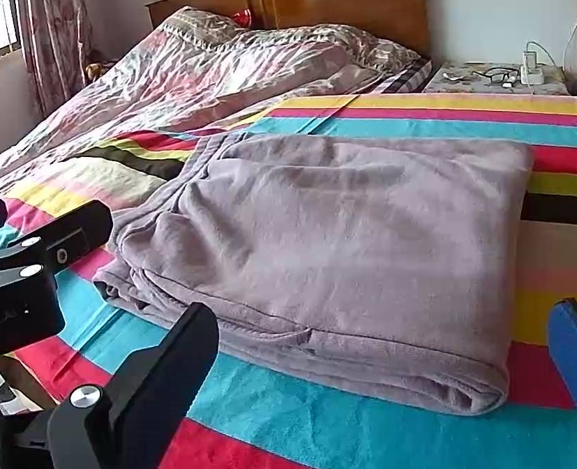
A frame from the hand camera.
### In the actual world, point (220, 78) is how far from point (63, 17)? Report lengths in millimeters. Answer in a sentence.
The real-world distance between point (220, 78) and point (63, 17) is approximately 1149 mm.

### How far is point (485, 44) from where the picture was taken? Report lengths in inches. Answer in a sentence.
The estimated depth of point (485, 44) from the camera is 56.4 in.

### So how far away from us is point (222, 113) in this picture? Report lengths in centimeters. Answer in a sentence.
Along the camera's viewing axis, point (222, 113) is 116.0 cm out.

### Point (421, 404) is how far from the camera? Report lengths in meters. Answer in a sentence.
Seen from the camera, point (421, 404) lies at a depth of 0.204 m.

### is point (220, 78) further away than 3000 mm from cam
no

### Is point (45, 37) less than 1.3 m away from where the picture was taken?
no

